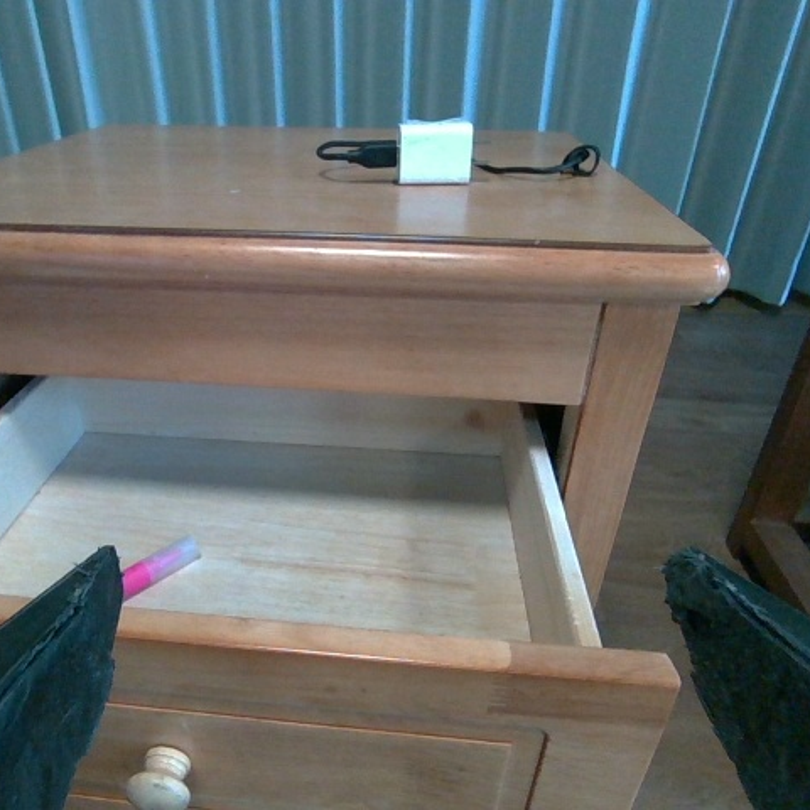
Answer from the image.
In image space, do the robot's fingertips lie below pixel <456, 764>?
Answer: no
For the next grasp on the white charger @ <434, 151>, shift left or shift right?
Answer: right
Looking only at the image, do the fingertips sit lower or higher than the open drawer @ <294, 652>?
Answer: higher
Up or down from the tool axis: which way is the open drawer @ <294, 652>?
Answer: down
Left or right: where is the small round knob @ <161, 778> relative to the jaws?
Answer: left
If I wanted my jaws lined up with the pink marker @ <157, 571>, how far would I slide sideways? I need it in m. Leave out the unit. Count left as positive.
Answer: 0.113
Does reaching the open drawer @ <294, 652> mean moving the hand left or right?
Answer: left
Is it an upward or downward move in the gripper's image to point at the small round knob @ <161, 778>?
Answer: down
